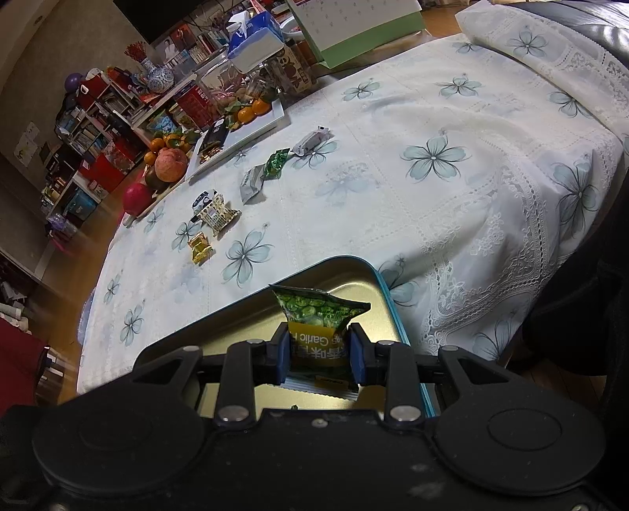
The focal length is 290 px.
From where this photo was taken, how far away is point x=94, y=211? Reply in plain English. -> Depth: 261.9 cm.
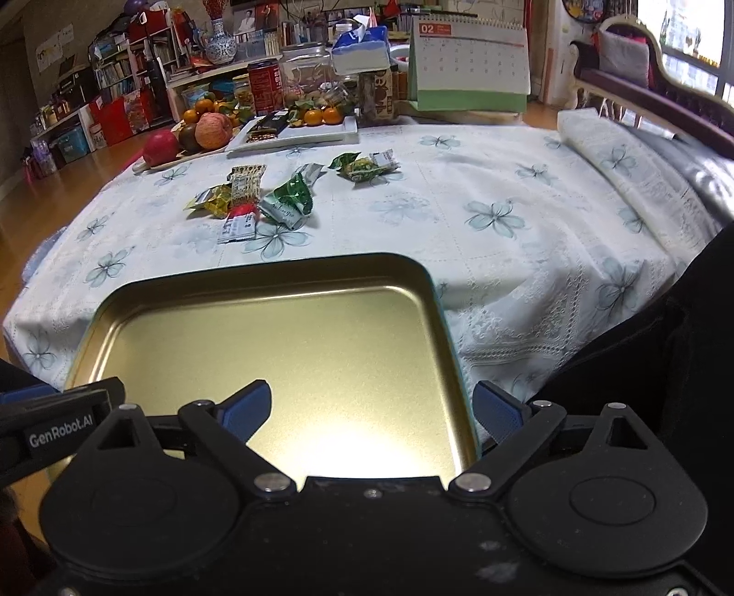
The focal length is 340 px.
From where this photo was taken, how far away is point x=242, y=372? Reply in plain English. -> Depth: 24.1 cm.
